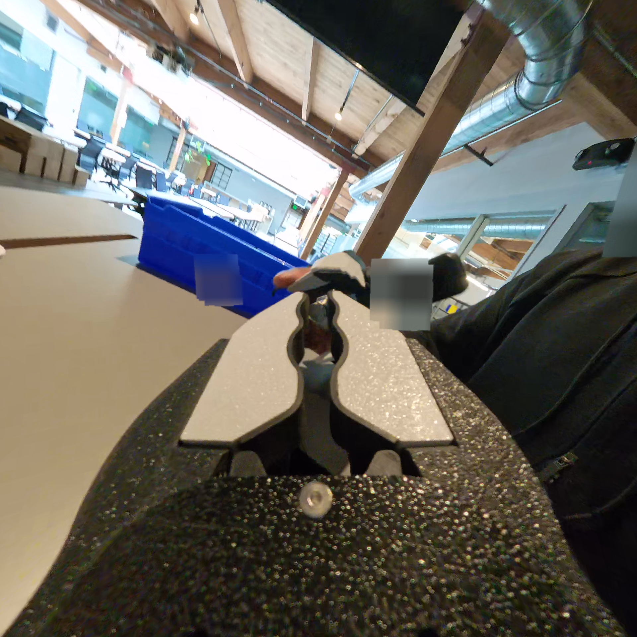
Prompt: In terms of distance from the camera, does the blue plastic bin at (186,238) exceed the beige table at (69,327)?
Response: Yes.

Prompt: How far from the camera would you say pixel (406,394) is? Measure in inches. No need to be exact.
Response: 3 in.

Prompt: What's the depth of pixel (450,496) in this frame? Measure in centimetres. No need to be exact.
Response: 5 cm.

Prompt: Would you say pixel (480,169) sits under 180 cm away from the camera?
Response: No.

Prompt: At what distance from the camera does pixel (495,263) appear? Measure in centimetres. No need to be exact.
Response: 384 cm.

